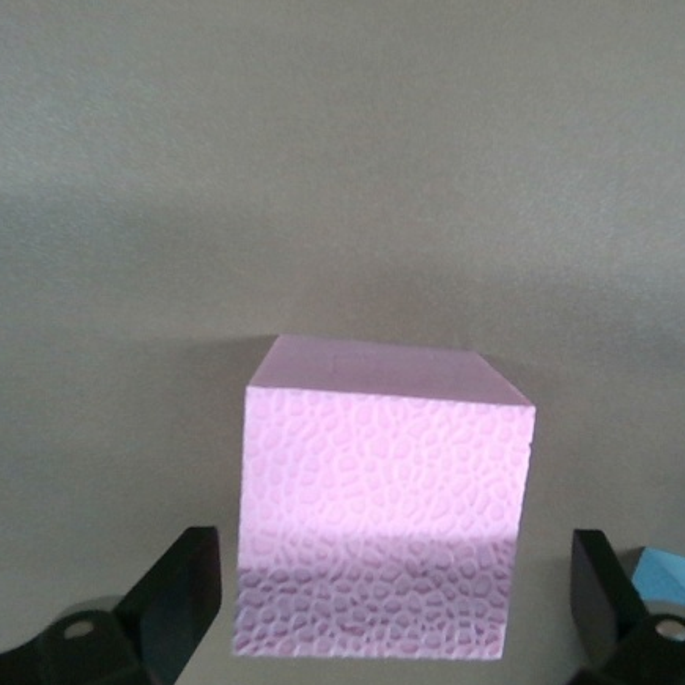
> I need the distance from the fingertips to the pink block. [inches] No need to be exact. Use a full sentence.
Measured from the fingertips, the pink block is 2 in away.
